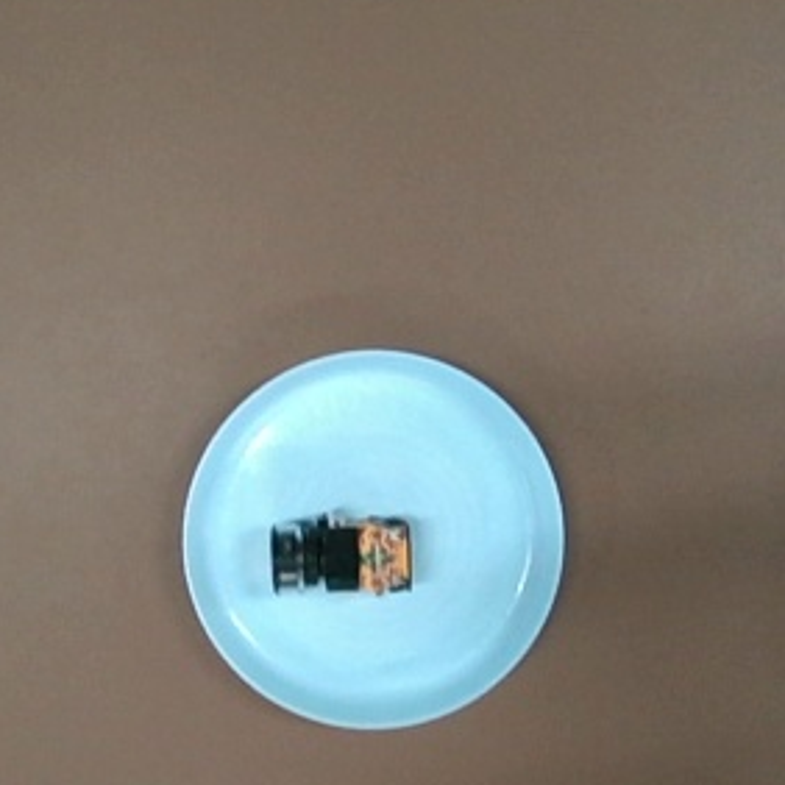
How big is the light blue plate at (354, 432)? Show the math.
Actual span ≈ 18.6 cm
Edge pixels: (185, 540), (563, 540)
Span in the image = 563 - 185 = 378 px
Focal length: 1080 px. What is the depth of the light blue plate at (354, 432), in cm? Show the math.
Depth = focal length × actual span / span in the image = 1080 × 18.6 / 378 = 53.1 cm
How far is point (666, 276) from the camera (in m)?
0.531
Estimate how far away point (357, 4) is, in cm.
51.0
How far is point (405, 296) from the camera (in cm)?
52.9
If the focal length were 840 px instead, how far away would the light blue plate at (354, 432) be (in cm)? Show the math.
Depth = focal length × actual span / span in the image = 840 × 18.6 / 378 = 41.3 cm
